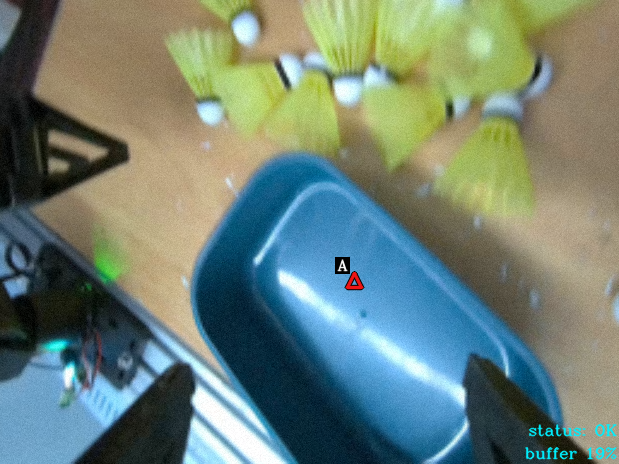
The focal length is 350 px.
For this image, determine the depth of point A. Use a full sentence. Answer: In camera coordinates, point A has a depth of 28.7cm.
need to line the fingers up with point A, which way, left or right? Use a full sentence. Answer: To grasp point A, the jaws have to slide right.
